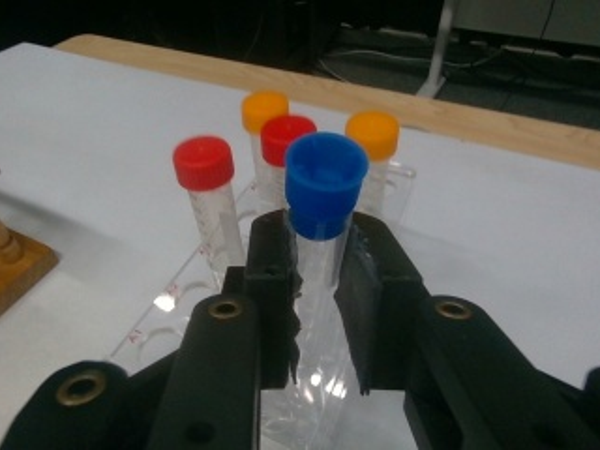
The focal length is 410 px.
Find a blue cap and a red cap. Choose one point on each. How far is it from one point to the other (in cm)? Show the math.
Blue cap: pixel (327, 158), depth: about 6.8 cm
Red cap: pixel (201, 154), depth: about 14.0 cm
Offset in the image plane: about 3.6 cm
Depth offset = 14.0 - 6.8 = 7.2 cm
Straight-line distance = sqrt(offset in the image plane^2 + depth offset^2) = sqrt(3.6^2 + 7.2^2) = 8.0 cm
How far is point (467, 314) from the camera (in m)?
0.070
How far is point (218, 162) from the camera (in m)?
0.139
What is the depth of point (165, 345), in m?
0.150
